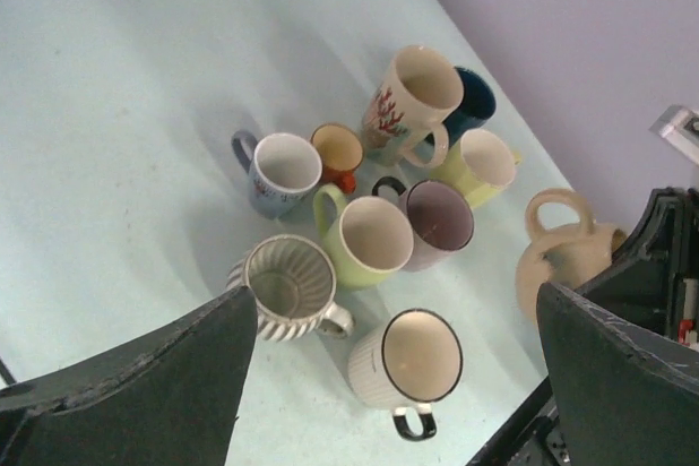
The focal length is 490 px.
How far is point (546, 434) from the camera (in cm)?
59.8
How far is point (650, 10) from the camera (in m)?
0.679
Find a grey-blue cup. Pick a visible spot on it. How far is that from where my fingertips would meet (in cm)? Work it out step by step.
Where the fingertips would meet: at (394, 294), depth ≈ 14.9 cm
Grey-blue cup: at (278, 160), depth ≈ 50.8 cm
Forward = object depth - fingertip depth = 50.8 - 14.9 = 35.9 cm
Right of the fingertips ≈ -12.5 cm
Down from the fingertips ≈ -9.7 cm
Straight-line distance = √(forward² + right² + down²) = √(35.9² + (-12.5)² + (-9.7)²) = 39.2 cm
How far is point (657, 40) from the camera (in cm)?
68.8
